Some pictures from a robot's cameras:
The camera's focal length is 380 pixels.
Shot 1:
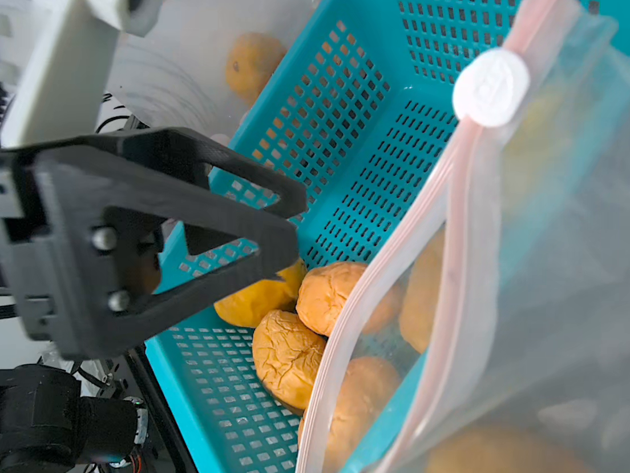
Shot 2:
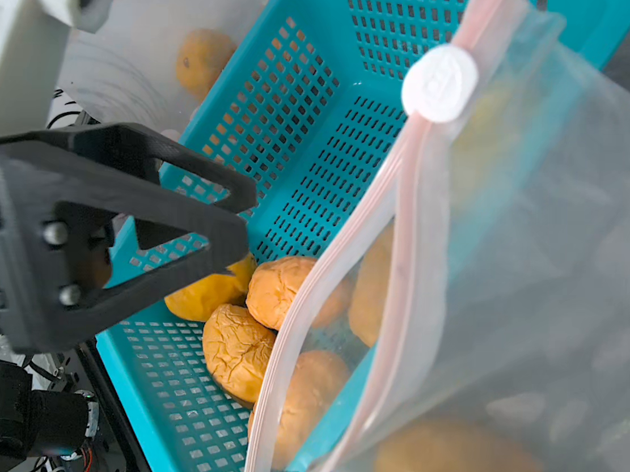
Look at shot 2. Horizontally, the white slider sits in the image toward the right.
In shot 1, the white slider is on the right.
